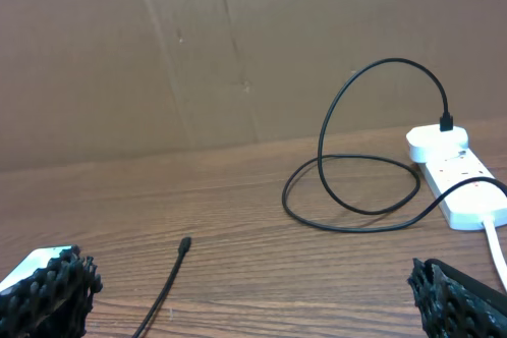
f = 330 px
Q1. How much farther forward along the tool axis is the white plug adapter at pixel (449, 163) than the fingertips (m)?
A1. about 0.290 m

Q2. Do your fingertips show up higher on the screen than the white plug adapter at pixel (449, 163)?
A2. no

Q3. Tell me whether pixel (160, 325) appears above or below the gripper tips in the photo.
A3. below

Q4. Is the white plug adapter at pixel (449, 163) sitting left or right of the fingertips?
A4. right

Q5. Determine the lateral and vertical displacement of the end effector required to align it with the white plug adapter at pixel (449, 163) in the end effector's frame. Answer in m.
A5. right by 0.229 m; down by 0.106 m

